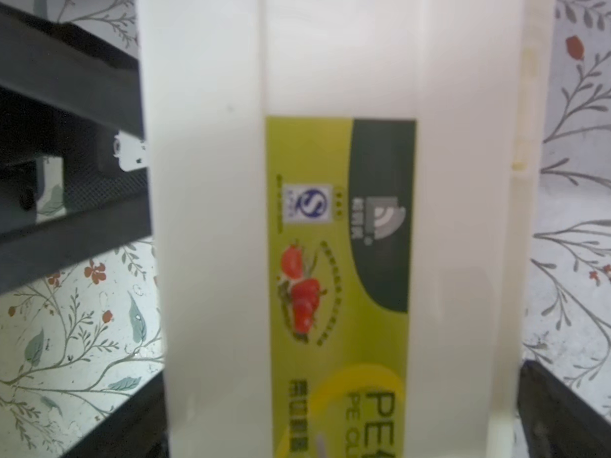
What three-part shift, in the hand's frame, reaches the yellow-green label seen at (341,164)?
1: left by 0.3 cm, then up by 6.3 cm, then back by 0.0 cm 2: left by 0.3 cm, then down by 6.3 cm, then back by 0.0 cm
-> 1: left by 0.3 cm, then up by 6.3 cm, then back by 0.0 cm
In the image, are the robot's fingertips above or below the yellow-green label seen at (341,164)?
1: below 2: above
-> 1: below
